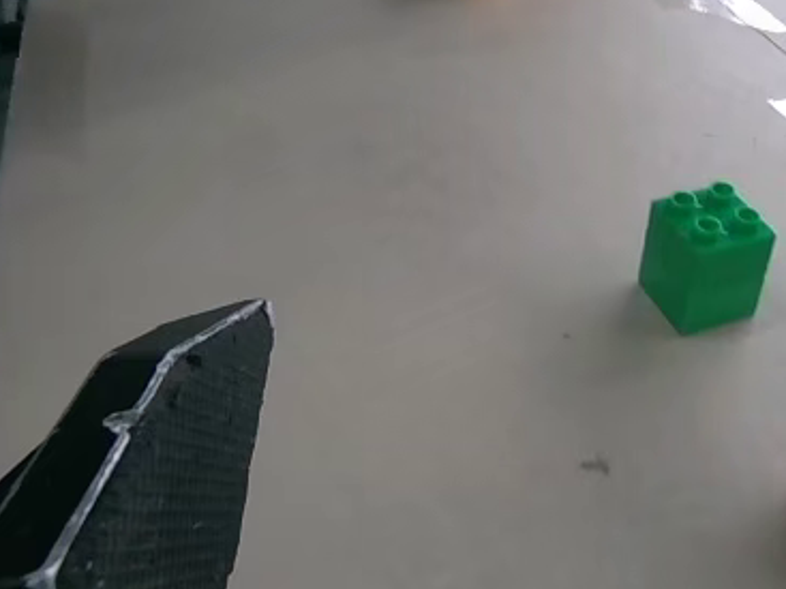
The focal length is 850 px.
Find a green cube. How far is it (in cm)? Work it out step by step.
Pixel: (707, 253)
Edge pixels: (695, 332), (718, 184)
Span in pixels = sqrt((718 - 695)**2 + (332 - 184)**2) = 150 px
Actual span ~ 5.1 cm
Distance from the camera = focal length * actual span / span in pixels = 850 * 5.1 / 150 = 28.9 cm
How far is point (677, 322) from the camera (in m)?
0.286
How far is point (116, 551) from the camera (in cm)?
6.4
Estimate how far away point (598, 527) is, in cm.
23.1
